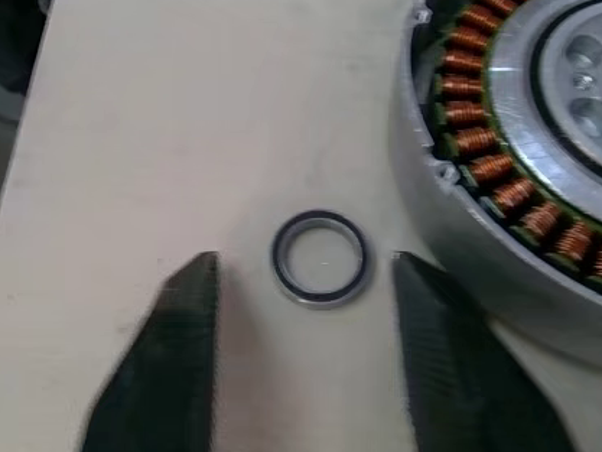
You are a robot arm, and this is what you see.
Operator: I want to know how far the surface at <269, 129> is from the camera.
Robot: 12.5cm
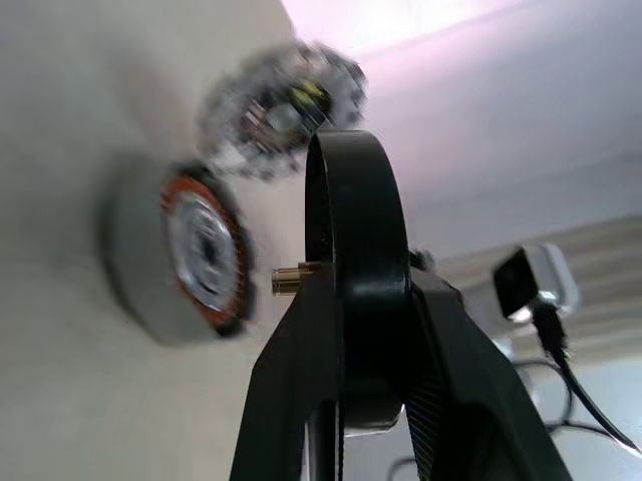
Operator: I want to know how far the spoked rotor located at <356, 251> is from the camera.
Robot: 7.9cm
